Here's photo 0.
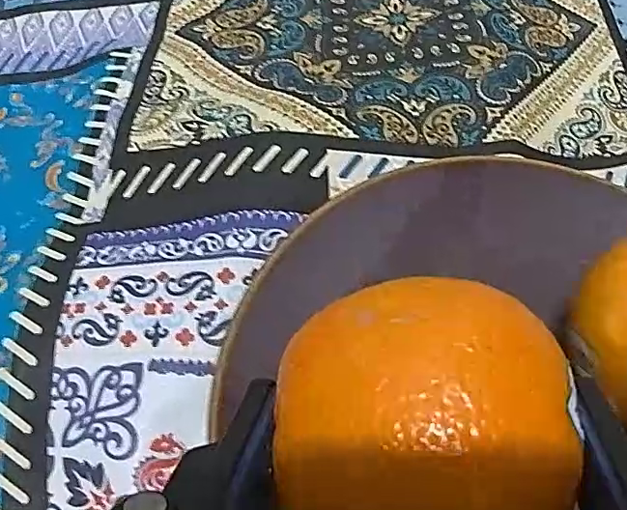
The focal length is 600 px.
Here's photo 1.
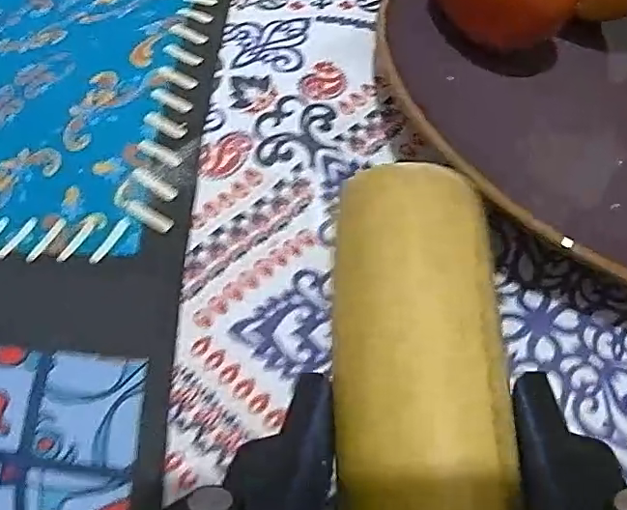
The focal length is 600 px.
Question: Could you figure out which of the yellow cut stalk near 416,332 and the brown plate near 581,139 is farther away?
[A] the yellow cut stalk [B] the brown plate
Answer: [B] the brown plate

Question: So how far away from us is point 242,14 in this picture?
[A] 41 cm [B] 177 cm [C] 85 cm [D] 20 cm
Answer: [D] 20 cm

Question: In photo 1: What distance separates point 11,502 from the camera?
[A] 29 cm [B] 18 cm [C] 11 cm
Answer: [C] 11 cm

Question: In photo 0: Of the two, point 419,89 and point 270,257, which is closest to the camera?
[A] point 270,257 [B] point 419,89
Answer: [A] point 270,257

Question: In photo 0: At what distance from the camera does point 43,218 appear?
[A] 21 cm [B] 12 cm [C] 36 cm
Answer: [A] 21 cm

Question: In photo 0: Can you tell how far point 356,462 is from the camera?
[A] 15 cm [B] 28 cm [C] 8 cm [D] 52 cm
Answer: [C] 8 cm

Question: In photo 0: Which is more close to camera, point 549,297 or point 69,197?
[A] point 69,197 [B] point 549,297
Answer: [B] point 549,297

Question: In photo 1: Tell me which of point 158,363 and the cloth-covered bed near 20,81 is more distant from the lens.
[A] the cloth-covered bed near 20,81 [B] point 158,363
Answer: [A] the cloth-covered bed near 20,81

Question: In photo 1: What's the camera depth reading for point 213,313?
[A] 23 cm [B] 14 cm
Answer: [B] 14 cm

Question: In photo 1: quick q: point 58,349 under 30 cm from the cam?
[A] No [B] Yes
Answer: [B] Yes

